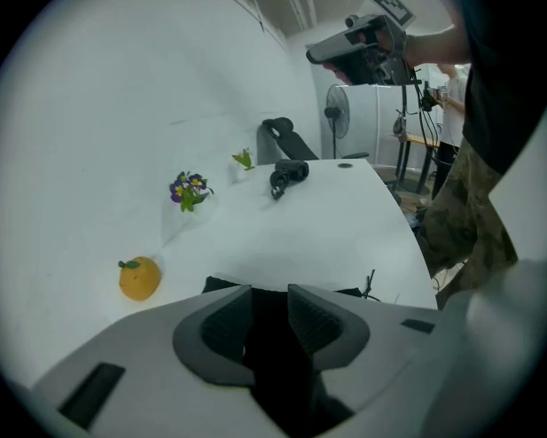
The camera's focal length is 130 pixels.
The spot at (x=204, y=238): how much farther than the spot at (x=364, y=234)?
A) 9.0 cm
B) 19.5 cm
A
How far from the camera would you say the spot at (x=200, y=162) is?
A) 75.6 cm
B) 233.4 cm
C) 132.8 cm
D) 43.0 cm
D
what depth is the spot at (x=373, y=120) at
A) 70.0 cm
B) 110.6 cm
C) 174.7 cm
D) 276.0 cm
C
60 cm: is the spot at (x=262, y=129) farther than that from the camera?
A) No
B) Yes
B
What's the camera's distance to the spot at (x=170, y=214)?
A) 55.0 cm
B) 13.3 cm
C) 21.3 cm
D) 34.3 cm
D
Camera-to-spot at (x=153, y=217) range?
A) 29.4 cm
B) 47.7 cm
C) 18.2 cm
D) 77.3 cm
A
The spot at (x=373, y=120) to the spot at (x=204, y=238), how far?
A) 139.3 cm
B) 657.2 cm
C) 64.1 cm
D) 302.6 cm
D
